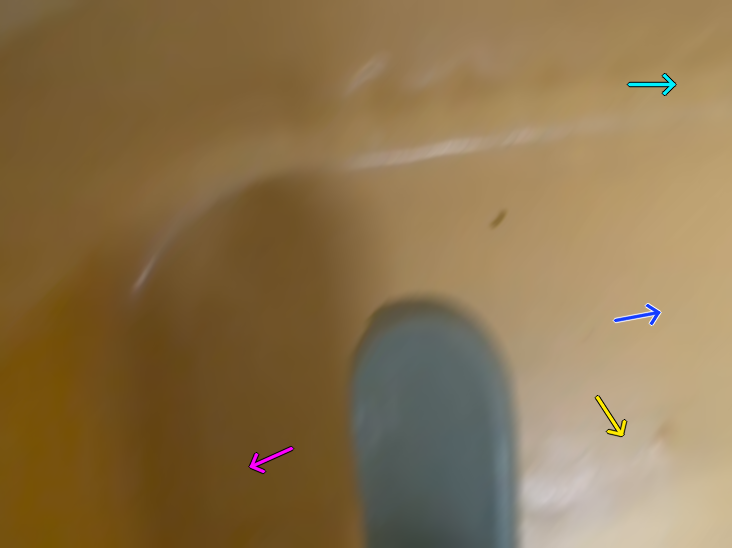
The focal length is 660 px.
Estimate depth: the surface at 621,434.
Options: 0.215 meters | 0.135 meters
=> 0.135 meters
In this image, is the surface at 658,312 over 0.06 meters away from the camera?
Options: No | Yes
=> Yes
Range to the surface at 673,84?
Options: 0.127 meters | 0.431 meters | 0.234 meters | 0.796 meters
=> 0.127 meters
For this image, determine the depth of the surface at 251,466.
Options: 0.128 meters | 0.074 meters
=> 0.128 meters
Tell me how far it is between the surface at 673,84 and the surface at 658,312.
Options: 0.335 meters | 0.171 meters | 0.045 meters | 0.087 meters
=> 0.045 meters
